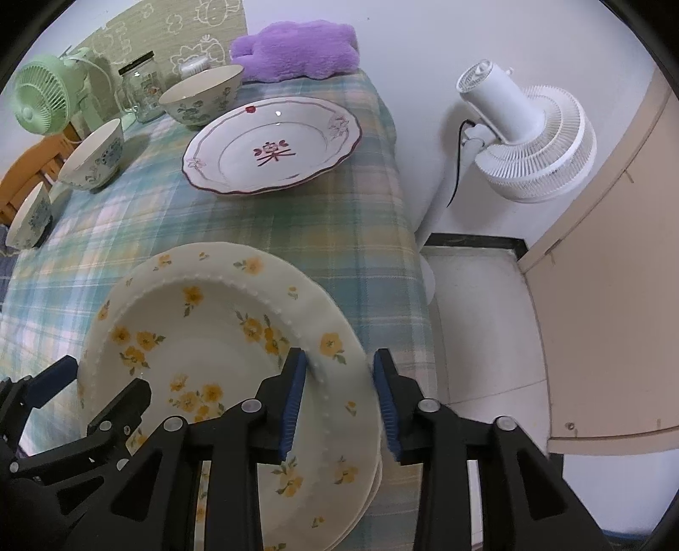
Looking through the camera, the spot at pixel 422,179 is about 27.2 in away.
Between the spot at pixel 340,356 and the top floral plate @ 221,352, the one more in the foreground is the spot at pixel 340,356.
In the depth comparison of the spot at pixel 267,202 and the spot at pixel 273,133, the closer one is the spot at pixel 267,202.
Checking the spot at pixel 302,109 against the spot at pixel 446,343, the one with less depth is the spot at pixel 302,109.
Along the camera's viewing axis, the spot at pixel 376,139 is 10.0 in out.
